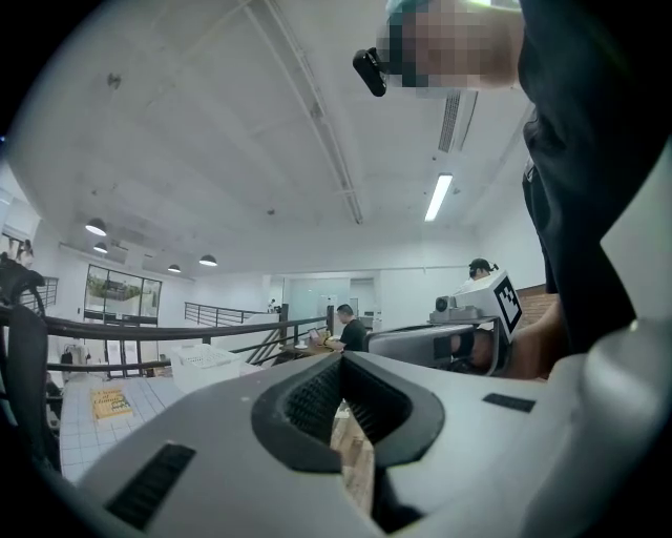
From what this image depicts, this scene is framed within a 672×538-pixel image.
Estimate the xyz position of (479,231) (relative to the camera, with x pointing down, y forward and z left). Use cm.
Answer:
(-95.9, 311.9, -352.7)

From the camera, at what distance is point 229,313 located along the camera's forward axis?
490.4 cm

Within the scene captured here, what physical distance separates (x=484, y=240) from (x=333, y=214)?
3858 millimetres

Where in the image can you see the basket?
(206, 361)

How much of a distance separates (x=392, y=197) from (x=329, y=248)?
1967 millimetres

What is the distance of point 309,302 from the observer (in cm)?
595.0

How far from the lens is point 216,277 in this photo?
5348 mm

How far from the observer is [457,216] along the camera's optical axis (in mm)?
3291

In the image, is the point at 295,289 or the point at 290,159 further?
the point at 295,289

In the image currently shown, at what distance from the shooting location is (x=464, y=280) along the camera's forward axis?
312.9cm

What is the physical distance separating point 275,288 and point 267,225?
2.737 metres

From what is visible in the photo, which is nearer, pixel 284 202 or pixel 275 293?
pixel 284 202

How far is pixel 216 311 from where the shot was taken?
16.240 ft

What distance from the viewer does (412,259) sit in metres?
3.517

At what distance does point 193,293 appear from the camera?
5.600 metres

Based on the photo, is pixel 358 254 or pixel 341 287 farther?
pixel 341 287

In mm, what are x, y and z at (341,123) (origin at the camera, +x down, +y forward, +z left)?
(-1861, 1582, -50)

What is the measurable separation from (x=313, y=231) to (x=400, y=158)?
2844 mm
